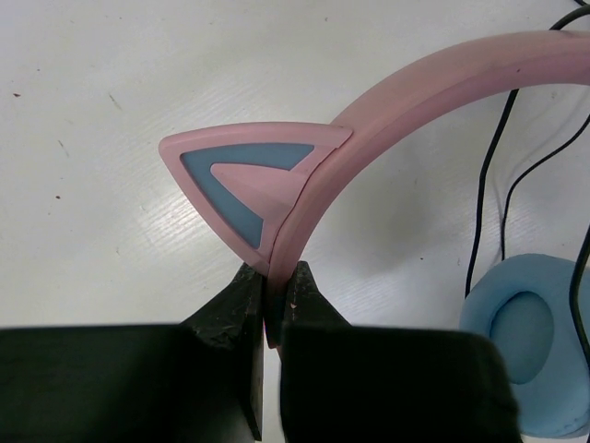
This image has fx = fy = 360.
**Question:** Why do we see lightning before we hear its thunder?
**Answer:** Light travels much faster through air than sound does.

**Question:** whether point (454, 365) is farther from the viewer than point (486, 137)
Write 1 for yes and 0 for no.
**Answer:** 0

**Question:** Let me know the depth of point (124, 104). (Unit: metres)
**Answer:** 0.305 m.

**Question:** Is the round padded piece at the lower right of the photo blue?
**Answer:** Yes

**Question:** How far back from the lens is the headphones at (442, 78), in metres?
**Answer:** 0.094 m.

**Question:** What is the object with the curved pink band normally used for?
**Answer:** Listening to music or other audio

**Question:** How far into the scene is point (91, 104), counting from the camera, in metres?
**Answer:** 0.306 m.

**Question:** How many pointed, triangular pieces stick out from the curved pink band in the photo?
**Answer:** One

